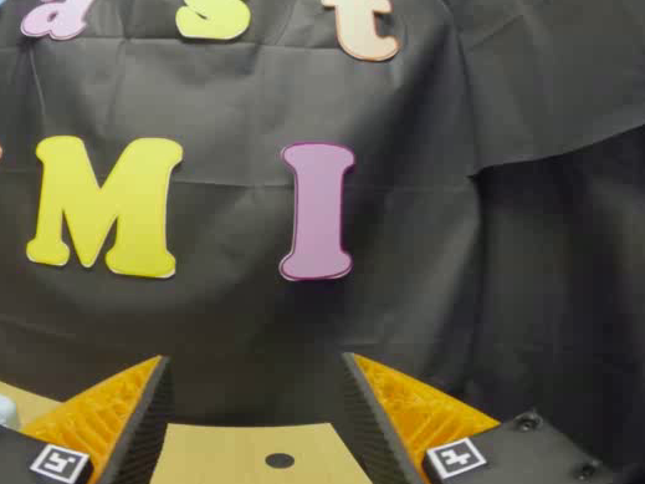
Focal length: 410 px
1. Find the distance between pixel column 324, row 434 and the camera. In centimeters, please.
75.4 cm, roughly.
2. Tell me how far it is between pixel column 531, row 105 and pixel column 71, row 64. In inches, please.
It comes to 43.3 in.
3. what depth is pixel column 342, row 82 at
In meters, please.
Roughly 0.830 m from the viewpoint.
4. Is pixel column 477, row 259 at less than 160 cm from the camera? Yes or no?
Yes
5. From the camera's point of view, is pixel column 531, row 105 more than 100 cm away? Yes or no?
No
